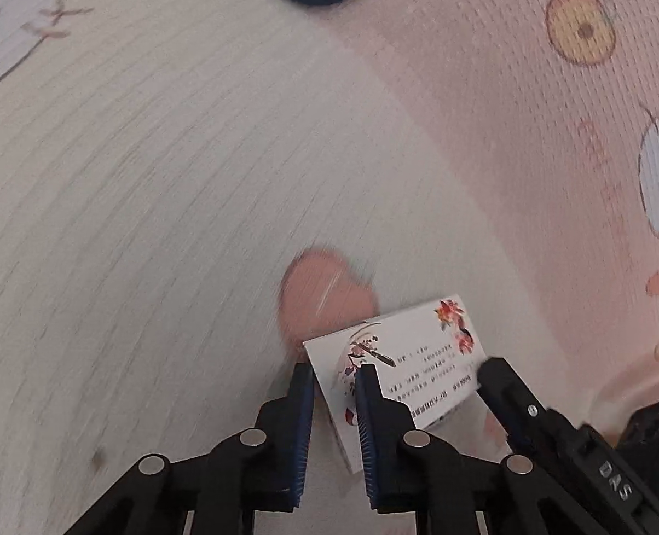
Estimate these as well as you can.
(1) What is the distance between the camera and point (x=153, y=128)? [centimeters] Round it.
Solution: About 10 cm from the camera.
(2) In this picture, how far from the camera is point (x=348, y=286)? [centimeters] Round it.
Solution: It's about 15 cm away.
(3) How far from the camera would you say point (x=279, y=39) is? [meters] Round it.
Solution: I'd estimate 0.15 m.
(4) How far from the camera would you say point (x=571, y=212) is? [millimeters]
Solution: Its depth is about 239 mm.
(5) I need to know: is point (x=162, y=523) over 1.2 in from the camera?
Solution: Yes
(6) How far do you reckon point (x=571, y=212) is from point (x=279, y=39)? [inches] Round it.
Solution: Close to 11 in.
